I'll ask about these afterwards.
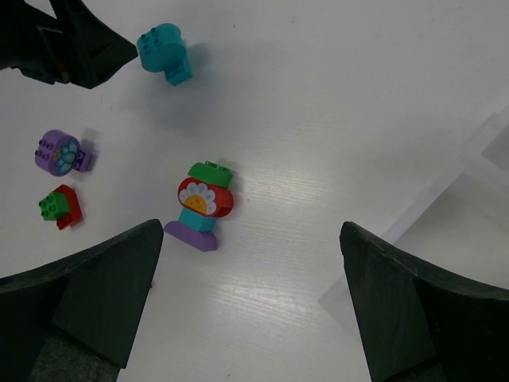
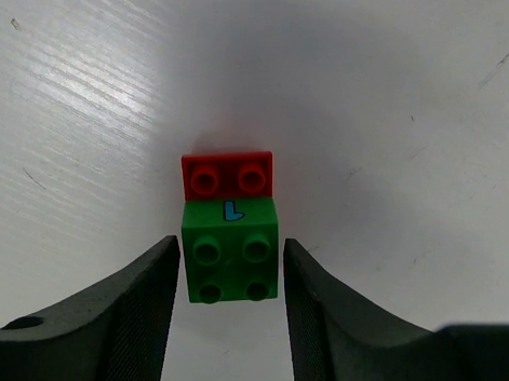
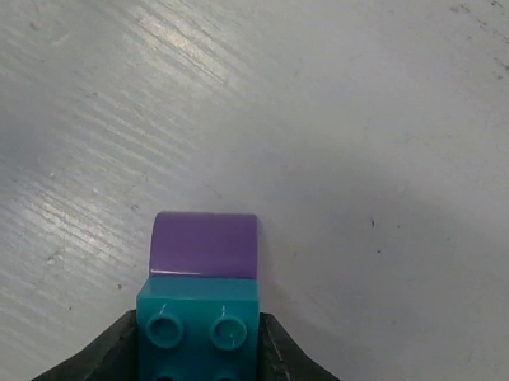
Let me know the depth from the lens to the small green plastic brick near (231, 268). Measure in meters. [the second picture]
Close to 0.143 metres.

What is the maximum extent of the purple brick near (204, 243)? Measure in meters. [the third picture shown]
Estimated 0.031 metres.

